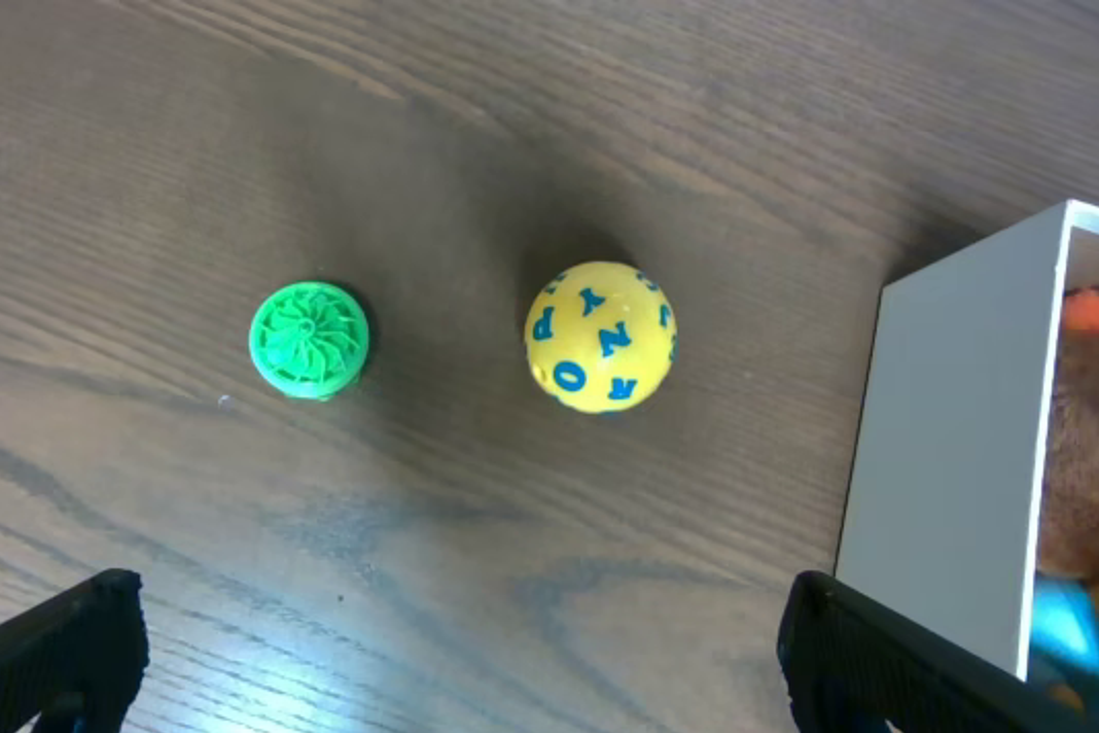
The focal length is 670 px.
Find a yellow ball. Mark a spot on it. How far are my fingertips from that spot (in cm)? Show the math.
Where the fingertips would meet: at (447, 607), depth: about 9.5 cm
Yellow ball: at (601, 320), depth: about 26.3 cm
Ahead = object depth - fingertip depth = 26.3 - 9.5 = 16.8 cm
Right of the fingertips: about 5.9 cm
Down from the fingertips: about -5.4 cm
Total distance = sqrt(ahead^2 + right^2 + down^2) = sqrt(16.8^2 + 5.9^2 + (-5.4)^2) = 18.6 cm
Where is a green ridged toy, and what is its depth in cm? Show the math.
Position in the image: (309, 340)
Edges: (250, 341), (369, 341)
Size in the image = 369 - 250 = 119 px
Real size: about 5.2 cm
Distance = focal length * real size / size in the image = 670 * 5.2 / 119 = 29.3 cm
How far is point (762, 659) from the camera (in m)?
0.304
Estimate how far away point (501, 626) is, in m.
0.297
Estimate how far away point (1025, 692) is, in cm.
6.2
